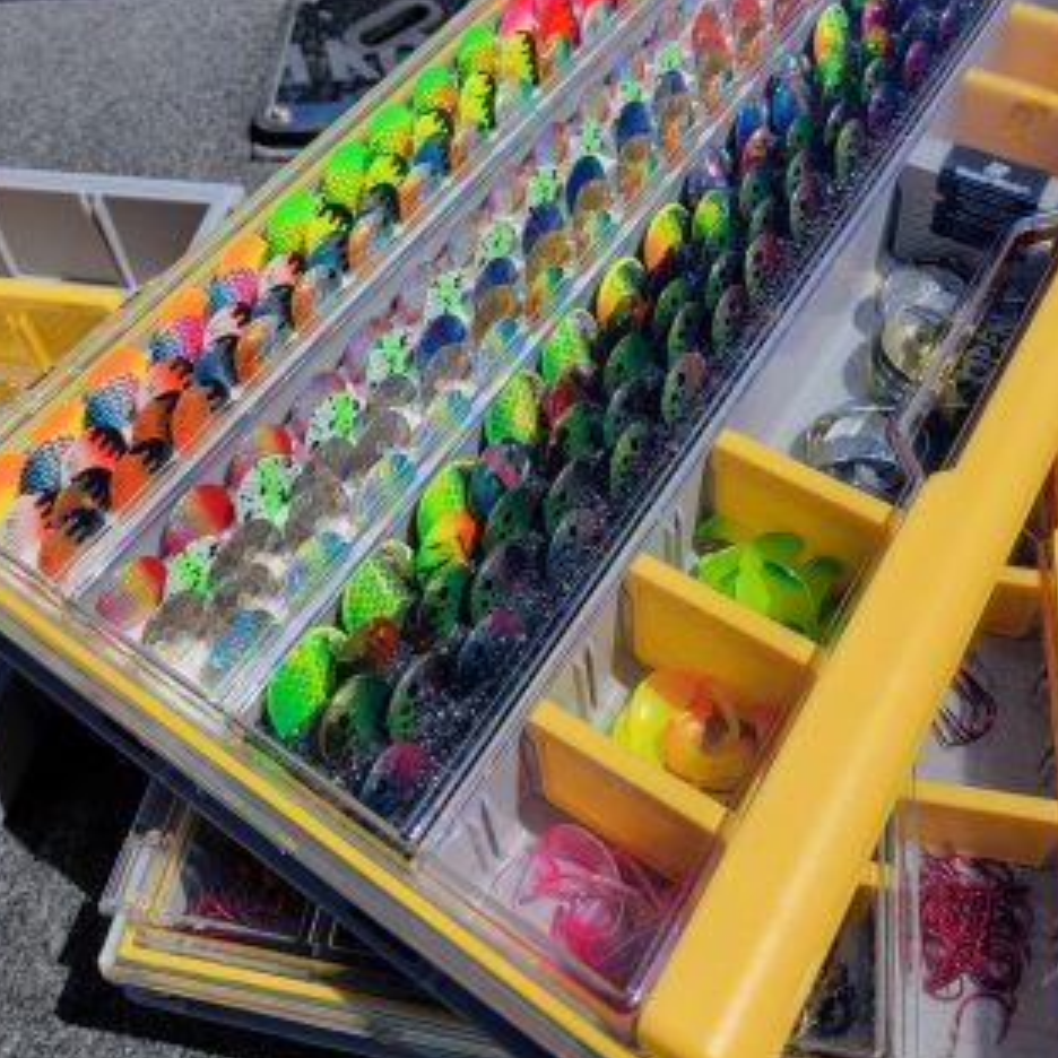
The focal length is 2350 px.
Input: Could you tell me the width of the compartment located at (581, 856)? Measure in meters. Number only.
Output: 0.057
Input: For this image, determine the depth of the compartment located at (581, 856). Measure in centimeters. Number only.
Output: 54.4
